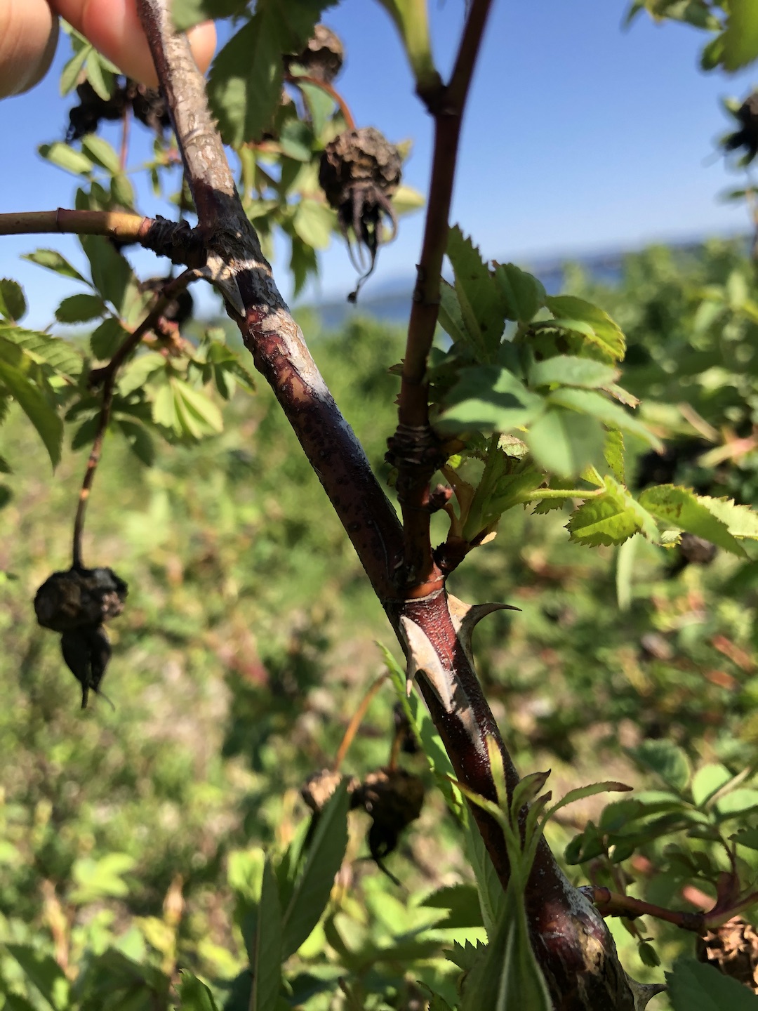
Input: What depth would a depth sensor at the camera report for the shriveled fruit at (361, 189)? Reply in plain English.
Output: Depth: 137 millimeters.
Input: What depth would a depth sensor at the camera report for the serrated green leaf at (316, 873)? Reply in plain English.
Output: Depth: 108 millimeters.
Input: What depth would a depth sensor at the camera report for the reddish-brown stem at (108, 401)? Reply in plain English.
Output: Depth: 128 millimeters.
